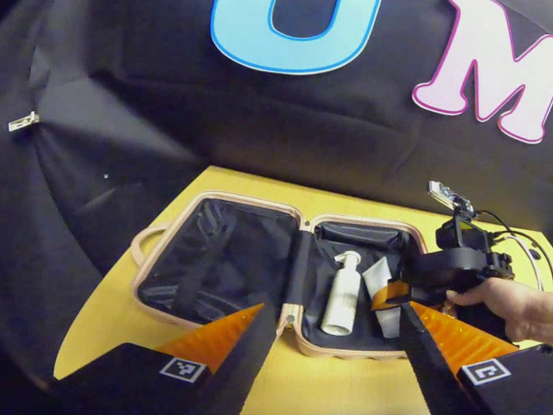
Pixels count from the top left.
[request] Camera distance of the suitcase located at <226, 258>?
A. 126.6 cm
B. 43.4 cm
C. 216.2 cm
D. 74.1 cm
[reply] B
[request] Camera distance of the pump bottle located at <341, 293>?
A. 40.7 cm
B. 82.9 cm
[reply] A
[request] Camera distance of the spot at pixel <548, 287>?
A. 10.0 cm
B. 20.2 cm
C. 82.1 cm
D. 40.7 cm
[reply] D
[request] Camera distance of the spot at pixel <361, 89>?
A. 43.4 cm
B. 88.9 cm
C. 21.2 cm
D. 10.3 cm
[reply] A
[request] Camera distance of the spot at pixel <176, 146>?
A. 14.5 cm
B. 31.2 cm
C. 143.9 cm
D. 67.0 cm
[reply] D
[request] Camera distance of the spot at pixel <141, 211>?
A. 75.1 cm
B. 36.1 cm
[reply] A
